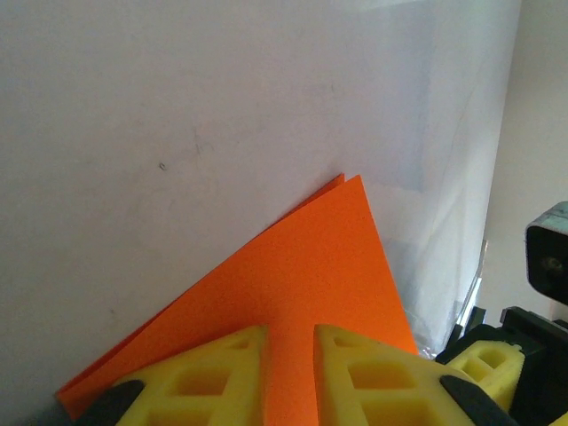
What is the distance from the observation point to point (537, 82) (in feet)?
1.579

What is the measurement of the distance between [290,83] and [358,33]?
0.131ft

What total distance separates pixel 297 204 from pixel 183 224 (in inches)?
1.61

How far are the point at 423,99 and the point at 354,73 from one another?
3.19 inches

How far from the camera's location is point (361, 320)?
0.493 feet

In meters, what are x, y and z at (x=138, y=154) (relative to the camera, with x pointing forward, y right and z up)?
(0.060, -0.025, 0.010)

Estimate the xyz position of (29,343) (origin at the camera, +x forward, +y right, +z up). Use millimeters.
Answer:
(52, -38, -20)

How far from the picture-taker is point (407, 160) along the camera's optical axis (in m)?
0.176

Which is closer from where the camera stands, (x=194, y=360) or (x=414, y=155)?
(x=194, y=360)

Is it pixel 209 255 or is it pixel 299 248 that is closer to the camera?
pixel 209 255

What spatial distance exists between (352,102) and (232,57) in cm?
5.7

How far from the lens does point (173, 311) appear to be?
0.073m

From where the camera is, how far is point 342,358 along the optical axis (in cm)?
7.1

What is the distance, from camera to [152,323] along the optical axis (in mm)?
69

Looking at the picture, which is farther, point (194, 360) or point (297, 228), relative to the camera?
point (297, 228)

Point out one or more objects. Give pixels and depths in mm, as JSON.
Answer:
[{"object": "flat paper", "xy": [301, 275], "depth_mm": 110}]

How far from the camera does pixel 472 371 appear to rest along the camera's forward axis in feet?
0.525

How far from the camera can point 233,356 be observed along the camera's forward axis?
73mm
